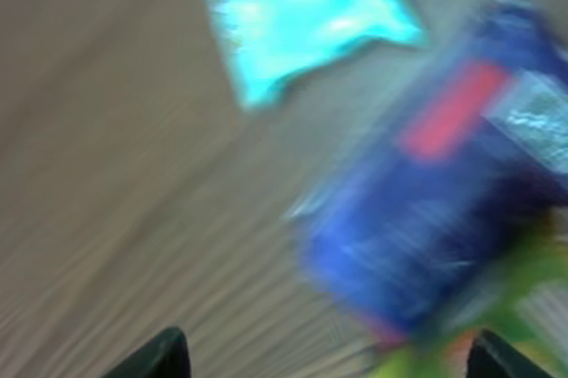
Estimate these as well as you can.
> Does the TCP fall short of the purple packet at column 515, row 138 after 10cm along its heading?
1. No
2. Yes
1
> to point at the purple packet at column 515, row 138 how must the gripper move in left right and up down
1. left: 6cm; up: 1cm
2. right: 6cm; up: 1cm
2
